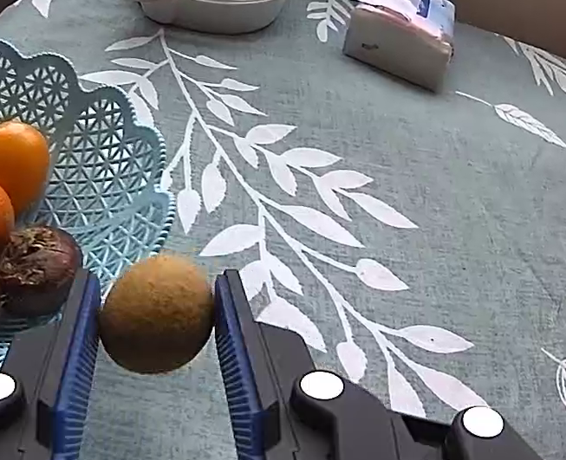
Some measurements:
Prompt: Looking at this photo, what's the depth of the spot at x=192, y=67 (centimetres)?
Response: 37 cm

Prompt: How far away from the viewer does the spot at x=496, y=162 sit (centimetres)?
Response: 38 cm

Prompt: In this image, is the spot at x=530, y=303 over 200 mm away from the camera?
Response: yes

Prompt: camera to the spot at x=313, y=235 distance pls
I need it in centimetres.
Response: 28 cm

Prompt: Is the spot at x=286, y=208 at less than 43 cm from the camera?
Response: yes

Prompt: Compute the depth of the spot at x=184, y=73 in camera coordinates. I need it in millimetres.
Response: 361 mm

